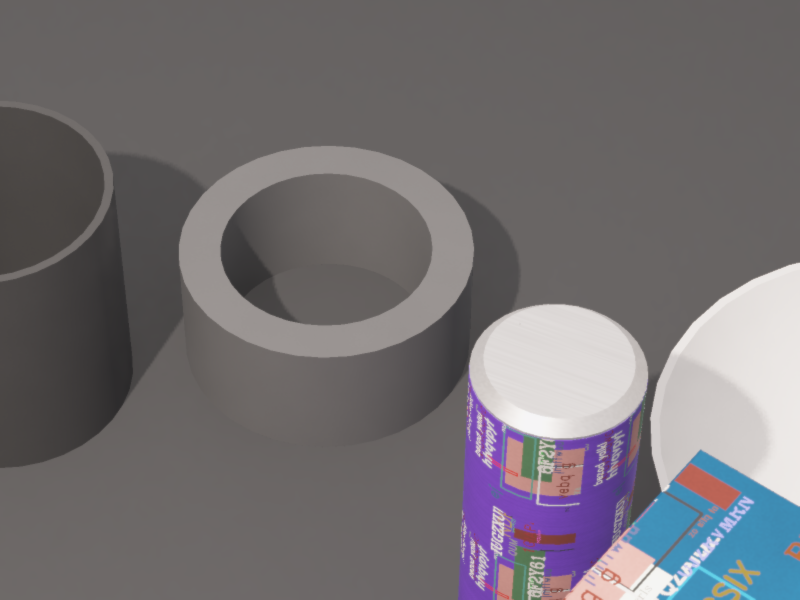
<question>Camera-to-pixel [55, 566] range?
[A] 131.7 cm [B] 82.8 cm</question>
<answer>[B] 82.8 cm</answer>
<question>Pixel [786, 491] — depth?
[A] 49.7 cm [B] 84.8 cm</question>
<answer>[B] 84.8 cm</answer>
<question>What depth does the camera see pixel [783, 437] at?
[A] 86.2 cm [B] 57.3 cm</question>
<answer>[A] 86.2 cm</answer>
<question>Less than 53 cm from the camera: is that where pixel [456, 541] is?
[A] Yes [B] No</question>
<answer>[B] No</answer>
